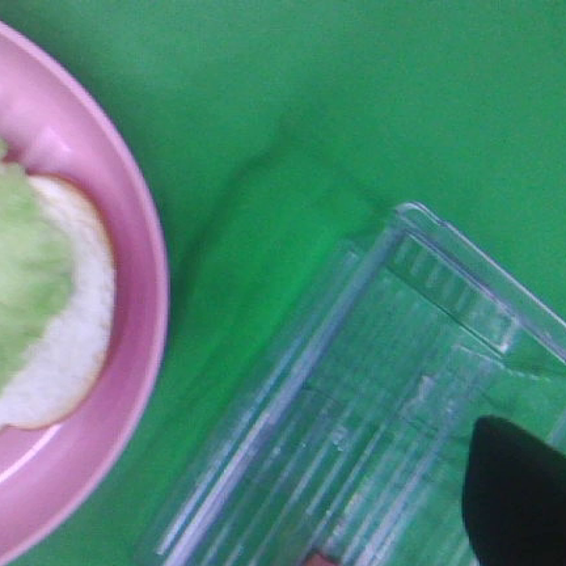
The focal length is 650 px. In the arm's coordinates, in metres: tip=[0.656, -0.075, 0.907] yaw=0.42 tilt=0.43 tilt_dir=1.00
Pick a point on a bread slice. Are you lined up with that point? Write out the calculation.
Bread slice: pixel (66, 359)
Going straight down, the gripper lands at: (93, 334)
Offset right in the image ~ -0.009 m
Offset up in the image ~ -0.008 m
Image right, in the arm's axes = (cos(yaw), sin(yaw)) = (cos(0.42), sin(0.42)) = (0.913, 0.408)
Image up, in the arm's axes = (-sin(yaw), cos(yaw)) = (-0.408, 0.913)
Move = offset right * image right + offset up * image up = -0.009 * (0.913, 0.408) + (-0.008) * (-0.408, 0.913) = (-0.005, -0.011) m
Target = tip + move = (0.656, -0.075) + (-0.005, -0.011) = (0.651, -0.086) m
Length of the move = sqrt((-0.005)**2 + (-0.011)**2) = 0.012 m
Lined up (within 0.02 m)? 0.012 < 0.02, so yes
